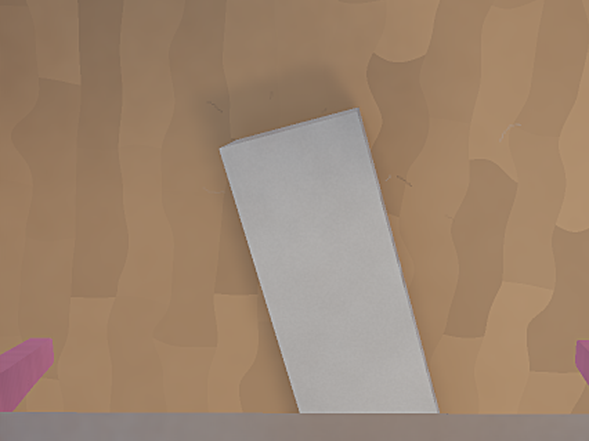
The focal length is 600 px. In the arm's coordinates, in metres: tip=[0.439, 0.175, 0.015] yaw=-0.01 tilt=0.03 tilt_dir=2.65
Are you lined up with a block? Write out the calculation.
Block: pixel (329, 267)
Spot straight below the gripper: (332, 262)
Error right in the picture ≈ 0.000 m
Error up in the picture ≈ -0.001 m
Picture right, in the arm's axes = (cos(yaw), sin(yaw)) = (cos(-0.01), sin(-0.01)) = (1.000, -0.010)
Picture up, in the arm's axes = (-sin(yaw), cos(yaw)) = (0.010, 1.000)
Move = error right × picture right + error up × picture up = 0.000 × (1.000, -0.010) + (-0.001) × (0.010, 1.000) = (0.000, -0.001) m
Target = tip + move = (0.439, 0.175) + (0.000, -0.001) = (0.439, 0.174) m
Distance to move = √(0.000² + (-0.001)²) = 0.001 m
Lined up (within 0.02 m)? 0.001 < 0.02, so yes
